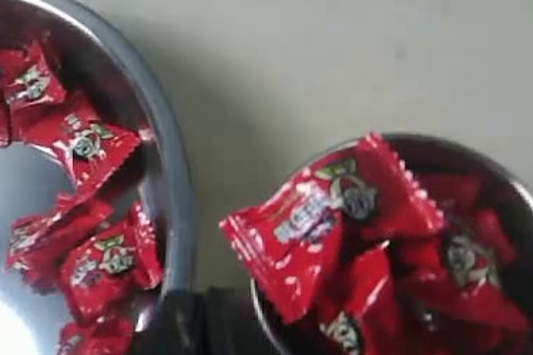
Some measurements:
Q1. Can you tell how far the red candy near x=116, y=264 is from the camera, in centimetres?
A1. 23.3 cm

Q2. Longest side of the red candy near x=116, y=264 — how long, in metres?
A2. 0.036 m

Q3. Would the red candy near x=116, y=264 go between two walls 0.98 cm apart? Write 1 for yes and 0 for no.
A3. 0

